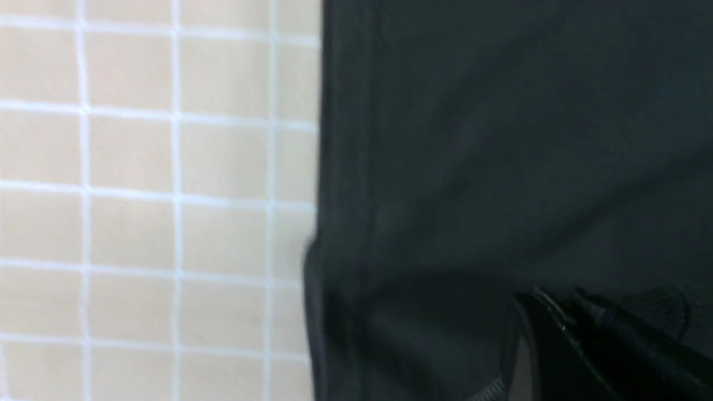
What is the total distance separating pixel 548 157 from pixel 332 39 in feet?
0.385

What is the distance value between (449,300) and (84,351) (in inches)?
7.61

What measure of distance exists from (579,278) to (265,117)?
17.1 cm

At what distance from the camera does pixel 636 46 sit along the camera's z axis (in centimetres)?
23.5

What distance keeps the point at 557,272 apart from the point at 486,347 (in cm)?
5.1

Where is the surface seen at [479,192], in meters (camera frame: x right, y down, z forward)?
(0.059, -0.004, 0.245)

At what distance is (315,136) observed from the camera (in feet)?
0.824

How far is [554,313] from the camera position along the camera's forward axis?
4.09 inches

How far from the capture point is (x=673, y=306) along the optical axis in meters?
0.246

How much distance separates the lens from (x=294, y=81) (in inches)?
9.78

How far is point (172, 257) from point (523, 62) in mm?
198

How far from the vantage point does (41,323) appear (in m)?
0.270

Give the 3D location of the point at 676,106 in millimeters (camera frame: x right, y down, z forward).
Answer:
(149, -44, 237)

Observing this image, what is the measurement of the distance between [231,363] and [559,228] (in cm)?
18.0

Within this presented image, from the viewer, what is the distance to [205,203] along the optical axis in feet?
0.845

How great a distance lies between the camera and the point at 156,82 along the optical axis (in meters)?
0.251

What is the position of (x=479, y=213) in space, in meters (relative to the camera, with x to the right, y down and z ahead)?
(0.059, 0.007, 0.246)

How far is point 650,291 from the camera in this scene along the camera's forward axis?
0.802ft
